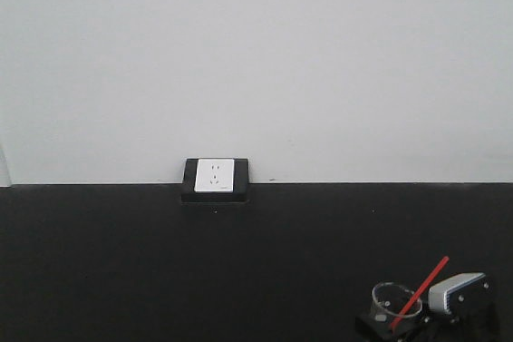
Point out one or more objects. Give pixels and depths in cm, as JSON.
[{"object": "red stirring rod", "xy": [423, 287], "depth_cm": 55.6}, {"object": "black socket mounting box", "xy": [241, 193], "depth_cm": 101.7}]
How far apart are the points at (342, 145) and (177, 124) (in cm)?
38.8
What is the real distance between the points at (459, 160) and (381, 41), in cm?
36.0
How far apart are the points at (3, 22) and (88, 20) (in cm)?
17.0
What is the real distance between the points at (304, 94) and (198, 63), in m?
0.241
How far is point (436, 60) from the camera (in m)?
0.982
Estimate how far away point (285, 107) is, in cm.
102.0
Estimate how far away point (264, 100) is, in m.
1.012
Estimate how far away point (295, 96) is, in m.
1.012
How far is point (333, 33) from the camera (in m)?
0.951
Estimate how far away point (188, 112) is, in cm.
101.5
